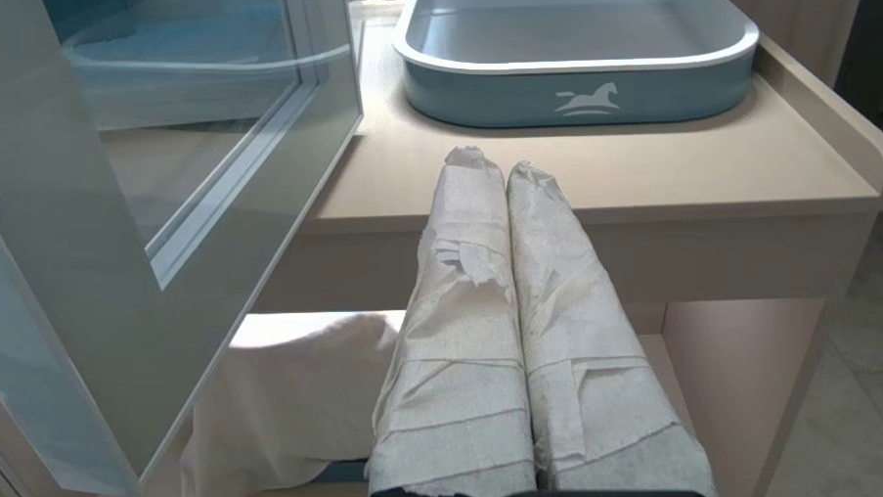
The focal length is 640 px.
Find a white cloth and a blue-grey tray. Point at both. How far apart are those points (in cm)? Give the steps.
White cloth: pixel (290, 400), depth ≈ 75.0 cm
Blue-grey tray: pixel (573, 47), depth ≈ 73.4 cm
Offset in the image plane ≈ 52.6 cm
Depth offset = 75.0 - 73.4 = 1.6 cm
Straight-line distance = √(offset in the image plane² + depth offset²) = √(52.6² + 1.6²) = 52.6 cm
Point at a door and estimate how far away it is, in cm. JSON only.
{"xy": [16, 196], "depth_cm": 20.4}
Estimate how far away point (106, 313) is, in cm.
24.8
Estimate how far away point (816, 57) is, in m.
1.101
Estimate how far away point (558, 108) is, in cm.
56.2
